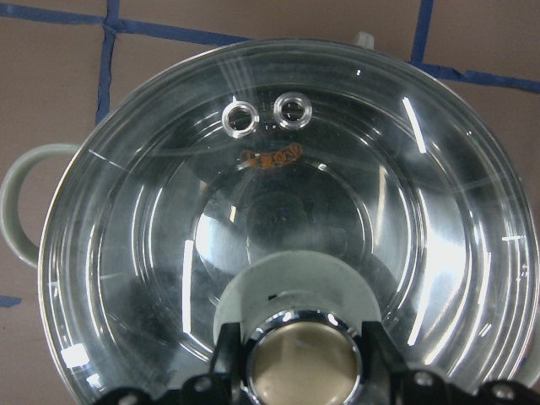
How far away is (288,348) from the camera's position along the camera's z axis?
132 millimetres

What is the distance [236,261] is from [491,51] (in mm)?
261

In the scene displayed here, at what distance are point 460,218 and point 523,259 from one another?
0.03 m

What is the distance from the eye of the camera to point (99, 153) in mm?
177

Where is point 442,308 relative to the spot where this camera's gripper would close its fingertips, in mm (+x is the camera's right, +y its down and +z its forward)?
(82, 0, 55)

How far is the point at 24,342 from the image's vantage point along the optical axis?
1.112 feet

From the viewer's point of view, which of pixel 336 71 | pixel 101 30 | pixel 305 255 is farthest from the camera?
pixel 101 30

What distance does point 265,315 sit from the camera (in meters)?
0.14

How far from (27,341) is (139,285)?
0.653ft

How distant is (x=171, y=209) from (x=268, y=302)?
10.2 centimetres

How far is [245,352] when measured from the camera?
5.22 inches

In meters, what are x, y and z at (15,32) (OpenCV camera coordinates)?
(-0.199, -0.132, 0.302)

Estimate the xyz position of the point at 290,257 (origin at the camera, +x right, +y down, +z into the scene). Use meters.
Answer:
(0.007, 0.022, 0.155)

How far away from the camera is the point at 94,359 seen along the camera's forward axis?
7.57 inches

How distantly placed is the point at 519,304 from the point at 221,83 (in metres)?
0.18

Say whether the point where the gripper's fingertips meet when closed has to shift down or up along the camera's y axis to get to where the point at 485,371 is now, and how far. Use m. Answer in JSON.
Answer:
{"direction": "down", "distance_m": 0.029}

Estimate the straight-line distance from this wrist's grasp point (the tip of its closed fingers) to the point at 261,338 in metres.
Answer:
0.03

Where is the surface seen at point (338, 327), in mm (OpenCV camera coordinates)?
(23, 42, 133)

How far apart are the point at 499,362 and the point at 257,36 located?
26.9 cm

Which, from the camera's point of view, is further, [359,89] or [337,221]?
[337,221]

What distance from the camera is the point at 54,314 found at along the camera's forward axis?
0.18 meters

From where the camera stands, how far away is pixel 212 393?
0.11 meters

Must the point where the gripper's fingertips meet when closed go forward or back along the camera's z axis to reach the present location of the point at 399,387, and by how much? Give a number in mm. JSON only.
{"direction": "back", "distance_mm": 49}

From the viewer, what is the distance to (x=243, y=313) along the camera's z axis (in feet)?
0.49

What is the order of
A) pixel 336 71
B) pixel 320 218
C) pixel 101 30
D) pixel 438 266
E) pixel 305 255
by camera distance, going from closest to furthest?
pixel 305 255 < pixel 336 71 < pixel 438 266 < pixel 320 218 < pixel 101 30

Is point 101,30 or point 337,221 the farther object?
point 101,30
